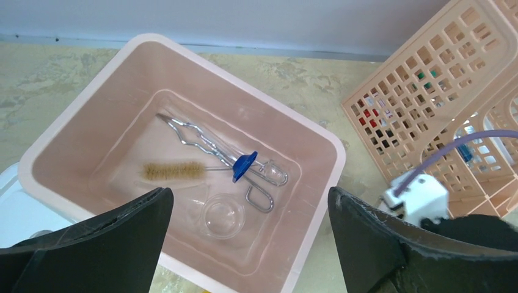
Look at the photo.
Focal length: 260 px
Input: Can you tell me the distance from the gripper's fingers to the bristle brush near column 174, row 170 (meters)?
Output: 0.285 metres.
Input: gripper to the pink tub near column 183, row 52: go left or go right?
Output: Left.
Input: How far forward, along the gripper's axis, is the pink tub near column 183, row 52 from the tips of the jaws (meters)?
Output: 0.215 metres.
